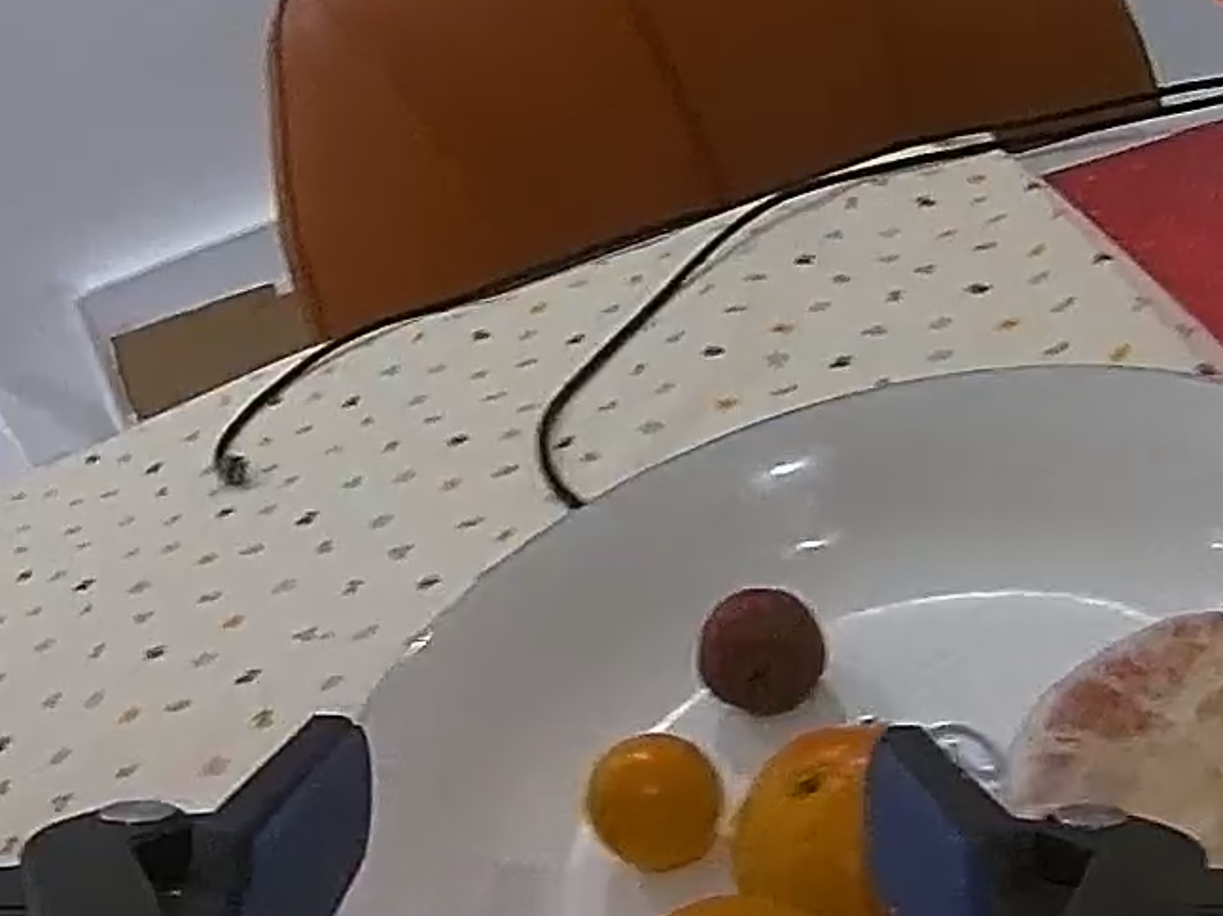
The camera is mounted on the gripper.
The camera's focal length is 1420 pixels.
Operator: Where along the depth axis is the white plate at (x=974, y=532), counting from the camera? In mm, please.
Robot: 296 mm.
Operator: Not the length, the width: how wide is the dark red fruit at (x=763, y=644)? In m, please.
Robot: 0.025 m.
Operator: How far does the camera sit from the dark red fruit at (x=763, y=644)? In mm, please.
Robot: 271 mm.
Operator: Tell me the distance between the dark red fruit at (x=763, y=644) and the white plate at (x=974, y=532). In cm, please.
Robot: 5.8 cm.
